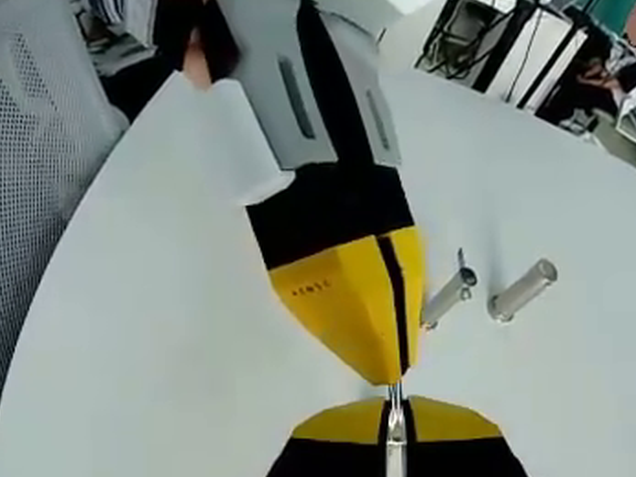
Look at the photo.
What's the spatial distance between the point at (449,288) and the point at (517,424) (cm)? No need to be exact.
12 cm
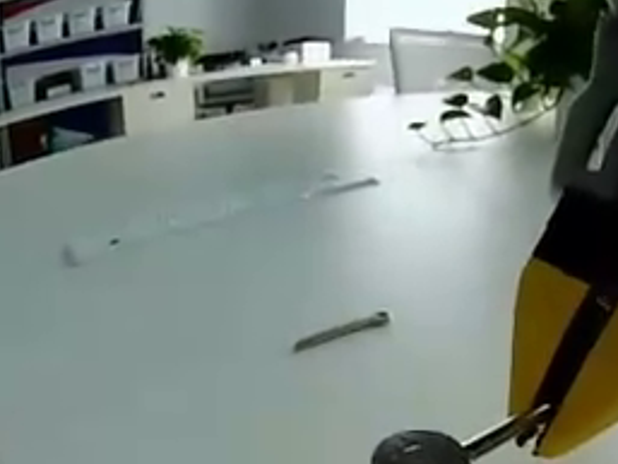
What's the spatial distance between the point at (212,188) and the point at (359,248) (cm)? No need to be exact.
23 cm
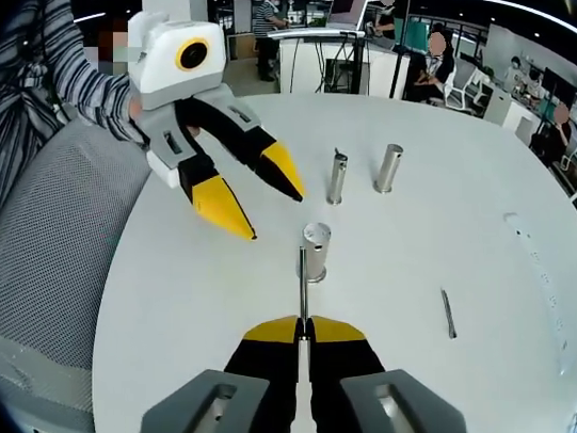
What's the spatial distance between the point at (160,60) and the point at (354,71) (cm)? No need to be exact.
81 cm
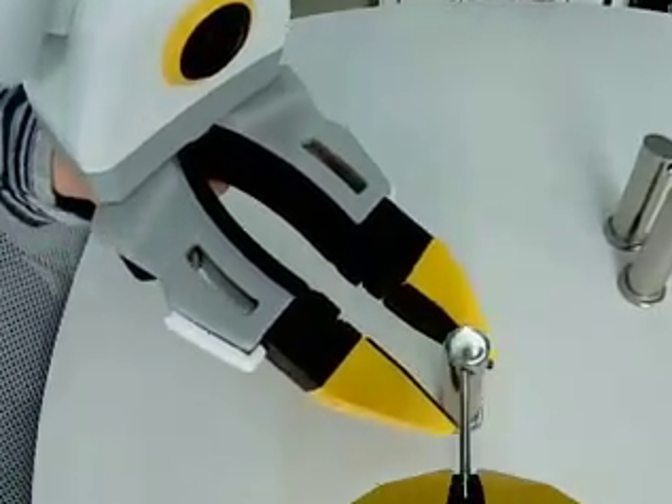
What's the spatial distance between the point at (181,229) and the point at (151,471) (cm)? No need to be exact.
12 cm
